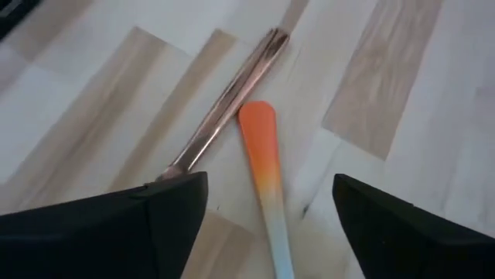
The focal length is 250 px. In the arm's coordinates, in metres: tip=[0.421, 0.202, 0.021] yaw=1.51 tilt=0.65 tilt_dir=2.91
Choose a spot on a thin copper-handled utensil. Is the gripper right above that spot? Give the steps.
Thin copper-handled utensil: at (228, 98)
Spot straight below the gripper: (260, 190)
Gap right in the image: about -0.019 m
Gap up in the image: about 0.054 m
Image right, in the arm's axes = (cos(yaw), sin(yaw)) = (cos(1.51), sin(1.51)) = (0.061, 0.998)
Image up, in the arm's axes = (-sin(yaw), cos(yaw)) = (-0.998, 0.061)
Move = gap right * image right + gap up * image up = -0.019 * (0.061, 0.998) + 0.054 * (-0.998, 0.061) = (-0.055, -0.016) m
Target = tip + move = (0.421, 0.202) + (-0.055, -0.016) = (0.366, 0.186) m
Distance to move = sqrt((-0.055)^2 + (-0.016)^2) = 0.057 m
Lined up (within 0.02 m)? 0.057 >= 0.02, so no
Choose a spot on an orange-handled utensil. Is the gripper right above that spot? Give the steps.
Orange-handled utensil: at (260, 158)
Spot straight below the gripper: (260, 190)
Gap right in the image: about 0.000 m
Gap up in the image: about 0.018 m
Image right, in the arm's axes = (cos(yaw), sin(yaw)) = (cos(1.51), sin(1.51)) = (0.061, 0.998)
Image up, in the arm's axes = (-sin(yaw), cos(yaw)) = (-0.998, 0.061)
Move = gap right * image right + gap up * image up = 0.000 * (0.061, 0.998) + 0.018 * (-0.998, 0.061) = (-0.018, 0.001) m
Target = tip + move = (0.421, 0.202) + (-0.018, 0.001) = (0.403, 0.203) m
Distance to move = sqrt((-0.018)^2 + 0.001^2) = 0.018 m
Lined up (within 0.02 m)? 0.018 < 0.02, so yes
